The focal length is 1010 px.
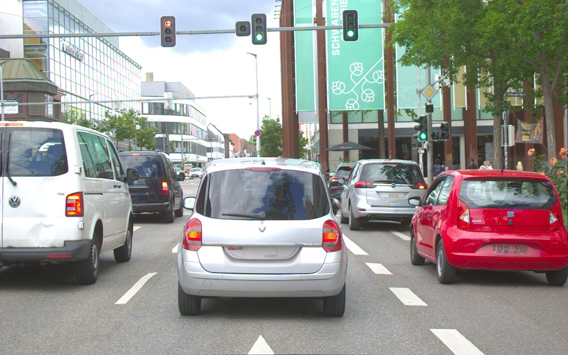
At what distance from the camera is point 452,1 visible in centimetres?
2297

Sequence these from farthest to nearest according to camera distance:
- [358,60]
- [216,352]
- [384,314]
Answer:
[358,60]
[384,314]
[216,352]

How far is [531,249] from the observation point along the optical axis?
479 inches

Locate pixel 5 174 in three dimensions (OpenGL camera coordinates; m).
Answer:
(-3.13, -0.01, -11.48)

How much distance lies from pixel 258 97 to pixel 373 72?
24.4 feet

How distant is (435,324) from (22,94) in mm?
65505

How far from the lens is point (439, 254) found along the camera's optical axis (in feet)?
44.4

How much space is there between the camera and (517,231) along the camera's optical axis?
40.3ft

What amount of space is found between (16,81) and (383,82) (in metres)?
26.2

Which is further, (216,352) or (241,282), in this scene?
(241,282)

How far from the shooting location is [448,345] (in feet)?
28.0

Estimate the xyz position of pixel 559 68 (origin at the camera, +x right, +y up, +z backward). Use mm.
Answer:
(7167, 2706, -26152)

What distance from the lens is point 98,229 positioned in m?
12.0

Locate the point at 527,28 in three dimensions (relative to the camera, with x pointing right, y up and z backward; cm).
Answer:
(501, 295, -2073)

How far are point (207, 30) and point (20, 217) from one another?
23.3m

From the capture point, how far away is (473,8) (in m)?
22.8

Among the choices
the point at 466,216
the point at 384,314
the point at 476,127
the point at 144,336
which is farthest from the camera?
the point at 476,127

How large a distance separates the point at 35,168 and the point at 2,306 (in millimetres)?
1973

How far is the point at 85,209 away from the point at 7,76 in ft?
207

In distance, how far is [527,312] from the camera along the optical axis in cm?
1062

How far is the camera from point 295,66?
64.1m

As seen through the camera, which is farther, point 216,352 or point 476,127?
point 476,127

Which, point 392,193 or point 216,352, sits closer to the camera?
point 216,352
